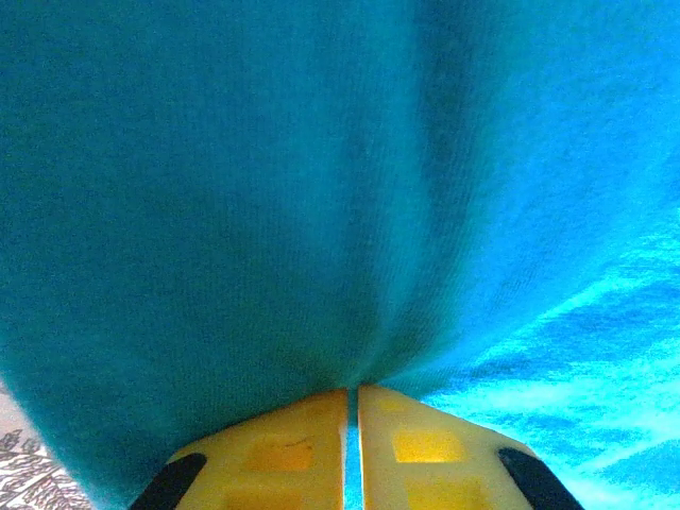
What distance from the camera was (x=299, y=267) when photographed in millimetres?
70

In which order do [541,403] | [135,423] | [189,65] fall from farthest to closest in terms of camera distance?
[541,403] > [135,423] > [189,65]

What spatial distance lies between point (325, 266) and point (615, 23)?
57 millimetres

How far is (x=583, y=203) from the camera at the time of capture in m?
0.08

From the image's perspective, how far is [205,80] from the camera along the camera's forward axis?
5.4 cm

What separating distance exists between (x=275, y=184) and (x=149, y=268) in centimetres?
2.4

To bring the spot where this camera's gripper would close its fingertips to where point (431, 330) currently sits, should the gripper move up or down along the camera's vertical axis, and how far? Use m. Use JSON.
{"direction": "up", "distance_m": 0.019}

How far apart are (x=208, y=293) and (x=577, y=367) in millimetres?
84

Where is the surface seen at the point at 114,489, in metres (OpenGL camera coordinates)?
(-0.044, -0.045, -0.078)

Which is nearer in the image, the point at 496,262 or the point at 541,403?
the point at 496,262

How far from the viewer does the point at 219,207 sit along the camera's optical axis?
0.06 metres

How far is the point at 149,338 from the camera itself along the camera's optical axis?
6.9 cm

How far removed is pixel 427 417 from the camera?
7.4 cm

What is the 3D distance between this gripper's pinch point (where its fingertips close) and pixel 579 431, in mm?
63

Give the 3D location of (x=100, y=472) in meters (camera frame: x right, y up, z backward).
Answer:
(-0.045, -0.040, -0.076)

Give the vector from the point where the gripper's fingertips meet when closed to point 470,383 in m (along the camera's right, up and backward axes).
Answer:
(0.027, 0.005, -0.001)

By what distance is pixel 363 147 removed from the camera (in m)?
0.06

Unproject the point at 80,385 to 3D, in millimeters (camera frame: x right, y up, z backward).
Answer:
(-44, -21, -68)

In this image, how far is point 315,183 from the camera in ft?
0.21

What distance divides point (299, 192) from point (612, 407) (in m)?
0.10

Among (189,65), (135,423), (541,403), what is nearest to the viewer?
(189,65)

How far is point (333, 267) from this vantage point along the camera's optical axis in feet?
0.24

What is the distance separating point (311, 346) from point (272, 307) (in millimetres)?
12

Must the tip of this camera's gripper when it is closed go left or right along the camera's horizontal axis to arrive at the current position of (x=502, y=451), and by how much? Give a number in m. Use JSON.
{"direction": "right", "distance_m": 0.022}

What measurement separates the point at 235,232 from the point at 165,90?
22 mm

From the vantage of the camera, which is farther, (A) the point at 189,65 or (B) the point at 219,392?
(B) the point at 219,392

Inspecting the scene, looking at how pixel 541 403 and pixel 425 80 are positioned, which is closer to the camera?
pixel 425 80
